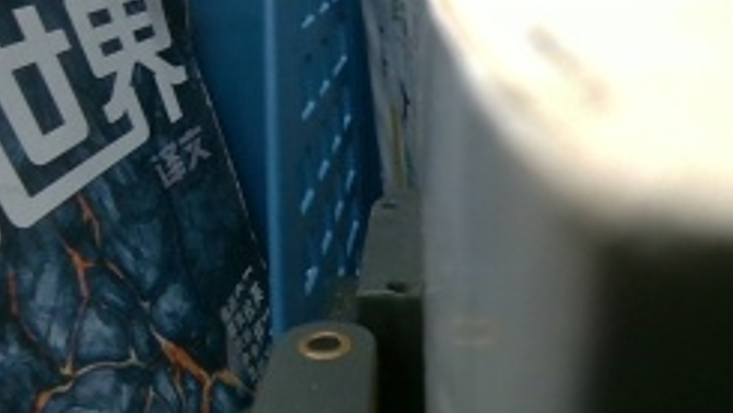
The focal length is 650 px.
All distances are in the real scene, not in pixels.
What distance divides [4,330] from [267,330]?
0.11 m

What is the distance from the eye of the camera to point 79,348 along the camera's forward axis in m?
0.14

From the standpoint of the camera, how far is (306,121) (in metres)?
0.14

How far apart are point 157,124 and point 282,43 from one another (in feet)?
0.24

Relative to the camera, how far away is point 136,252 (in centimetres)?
16.9

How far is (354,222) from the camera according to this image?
19.3 cm

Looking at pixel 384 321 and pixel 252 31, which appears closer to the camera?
pixel 384 321

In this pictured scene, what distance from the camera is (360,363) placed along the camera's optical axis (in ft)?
0.26

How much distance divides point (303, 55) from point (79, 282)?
70mm

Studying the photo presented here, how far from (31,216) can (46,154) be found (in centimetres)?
1.5

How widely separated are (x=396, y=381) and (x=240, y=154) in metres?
0.15

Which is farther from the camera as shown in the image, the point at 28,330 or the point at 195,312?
the point at 195,312

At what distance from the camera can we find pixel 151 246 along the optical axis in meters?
0.18

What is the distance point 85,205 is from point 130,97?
0.04 m

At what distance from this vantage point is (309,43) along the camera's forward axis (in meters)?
0.15

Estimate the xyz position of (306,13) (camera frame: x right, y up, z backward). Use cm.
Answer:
(-1.3, 4.2, -14.4)

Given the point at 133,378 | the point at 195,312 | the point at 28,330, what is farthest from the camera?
the point at 195,312

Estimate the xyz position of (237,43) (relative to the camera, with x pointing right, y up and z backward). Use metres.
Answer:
(-0.040, 0.052, -0.210)

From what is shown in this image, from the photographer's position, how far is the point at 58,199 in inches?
5.81

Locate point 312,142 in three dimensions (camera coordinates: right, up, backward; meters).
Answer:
(-0.012, 0.014, -0.148)

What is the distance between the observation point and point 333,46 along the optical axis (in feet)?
0.56

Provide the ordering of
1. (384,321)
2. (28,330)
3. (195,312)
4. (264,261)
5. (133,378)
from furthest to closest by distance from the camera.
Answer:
(264,261) > (195,312) > (133,378) > (28,330) > (384,321)

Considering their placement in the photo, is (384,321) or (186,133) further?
(186,133)
